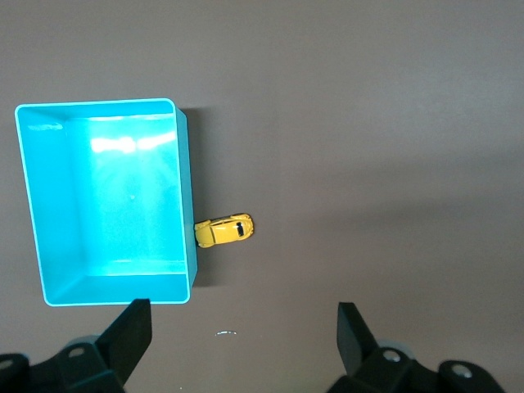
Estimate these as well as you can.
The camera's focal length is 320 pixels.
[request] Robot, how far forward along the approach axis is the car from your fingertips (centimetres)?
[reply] 39.8
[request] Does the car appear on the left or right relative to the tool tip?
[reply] left
